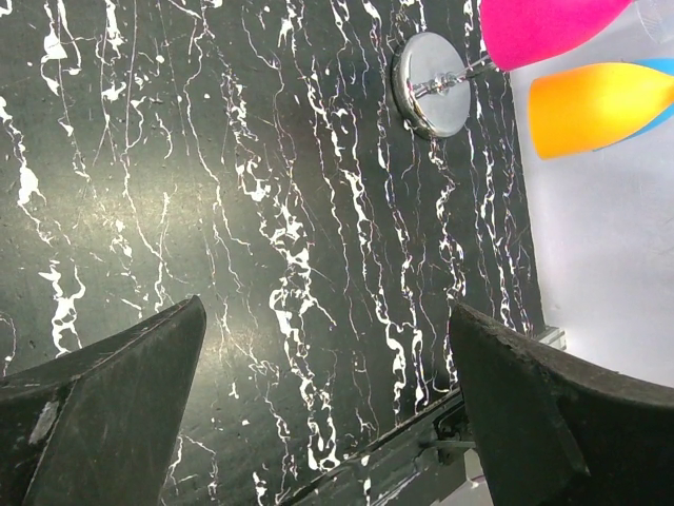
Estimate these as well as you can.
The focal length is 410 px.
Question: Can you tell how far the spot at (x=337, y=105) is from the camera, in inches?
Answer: Roughly 19.0 inches.

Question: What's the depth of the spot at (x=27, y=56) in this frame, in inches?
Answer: Around 12.0 inches.

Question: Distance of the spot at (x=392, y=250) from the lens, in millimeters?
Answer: The spot at (x=392, y=250) sits about 529 millimeters away.

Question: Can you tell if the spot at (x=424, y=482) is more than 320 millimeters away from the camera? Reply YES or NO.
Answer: YES

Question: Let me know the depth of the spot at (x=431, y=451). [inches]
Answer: Close to 22.1 inches.

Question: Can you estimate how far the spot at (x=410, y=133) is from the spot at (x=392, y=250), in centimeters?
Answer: Approximately 16.2 centimeters.

